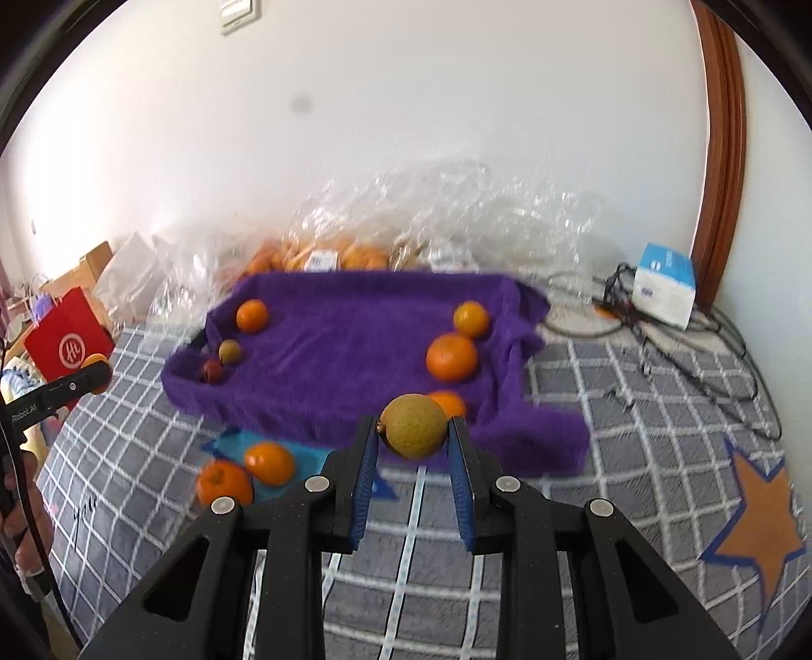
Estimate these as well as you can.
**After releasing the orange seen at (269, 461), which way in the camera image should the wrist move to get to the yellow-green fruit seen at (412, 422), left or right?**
Right.

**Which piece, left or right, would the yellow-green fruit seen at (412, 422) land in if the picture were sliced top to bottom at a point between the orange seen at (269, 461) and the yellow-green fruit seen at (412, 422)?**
Right.

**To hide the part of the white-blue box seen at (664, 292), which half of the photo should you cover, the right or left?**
Right.

